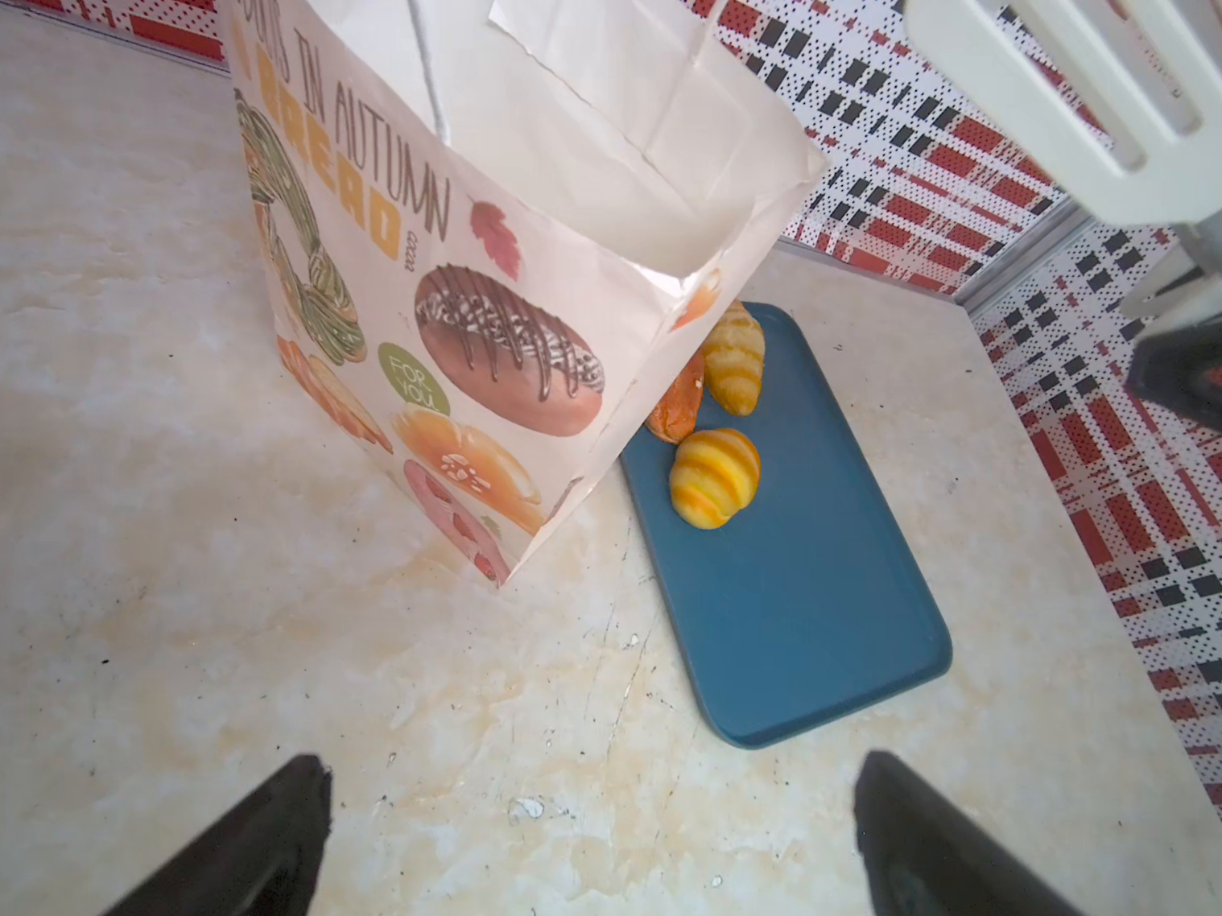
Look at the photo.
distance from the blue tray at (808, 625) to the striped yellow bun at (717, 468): 14.3 centimeters
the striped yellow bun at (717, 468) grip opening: 6.9 centimeters
